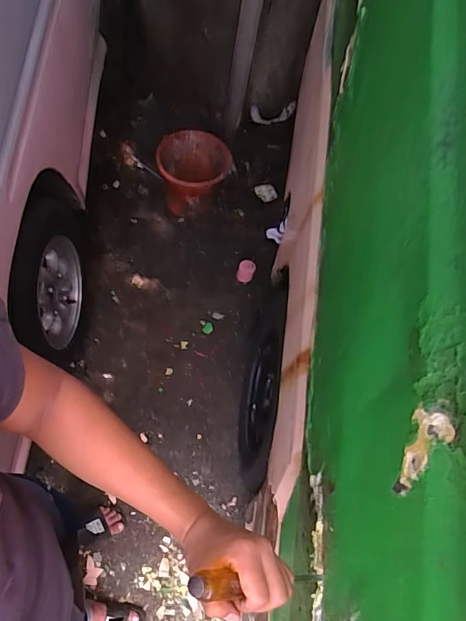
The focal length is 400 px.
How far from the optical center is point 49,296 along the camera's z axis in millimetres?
1134

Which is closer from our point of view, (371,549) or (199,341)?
(371,549)

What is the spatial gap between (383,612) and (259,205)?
156.1cm

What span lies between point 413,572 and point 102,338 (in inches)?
50.36

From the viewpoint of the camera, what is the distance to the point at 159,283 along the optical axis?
5.054ft

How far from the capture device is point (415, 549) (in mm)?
325

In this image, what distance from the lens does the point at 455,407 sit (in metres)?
0.347

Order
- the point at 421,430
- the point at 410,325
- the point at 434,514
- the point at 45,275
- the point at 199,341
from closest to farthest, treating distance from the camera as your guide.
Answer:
the point at 434,514 < the point at 421,430 < the point at 410,325 < the point at 45,275 < the point at 199,341

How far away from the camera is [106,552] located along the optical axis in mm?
1073

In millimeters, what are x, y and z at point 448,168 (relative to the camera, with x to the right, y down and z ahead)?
(176, -108, 451)

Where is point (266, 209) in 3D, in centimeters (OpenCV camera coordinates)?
(8.7, -33.5, 174.9)

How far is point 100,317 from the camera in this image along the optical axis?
4.761ft

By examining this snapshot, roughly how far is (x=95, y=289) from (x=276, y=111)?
940mm

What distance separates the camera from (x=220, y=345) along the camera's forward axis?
4.823ft

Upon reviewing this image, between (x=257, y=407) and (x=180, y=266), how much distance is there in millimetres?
635

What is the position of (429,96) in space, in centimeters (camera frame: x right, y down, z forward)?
(17.7, -19.0, 52.2)

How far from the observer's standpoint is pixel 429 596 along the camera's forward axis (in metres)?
0.297

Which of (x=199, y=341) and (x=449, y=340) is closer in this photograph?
(x=449, y=340)

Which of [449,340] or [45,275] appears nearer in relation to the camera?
[449,340]

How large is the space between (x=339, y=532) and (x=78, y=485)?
39.66 inches

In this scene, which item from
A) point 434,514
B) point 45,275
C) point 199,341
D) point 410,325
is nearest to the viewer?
point 434,514

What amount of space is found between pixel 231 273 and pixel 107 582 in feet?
3.847

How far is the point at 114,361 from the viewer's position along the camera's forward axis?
1.401 metres
